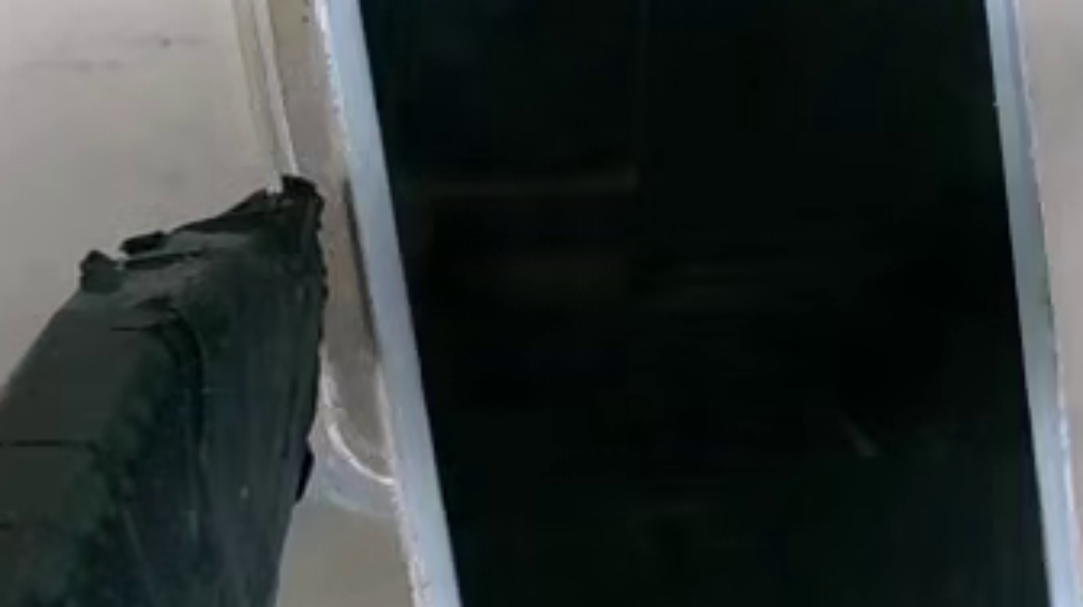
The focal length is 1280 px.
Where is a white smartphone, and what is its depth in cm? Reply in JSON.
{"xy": [676, 155], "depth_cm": 10.0}
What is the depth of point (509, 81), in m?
0.10
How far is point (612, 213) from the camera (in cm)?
9.9
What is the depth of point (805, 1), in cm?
10.1
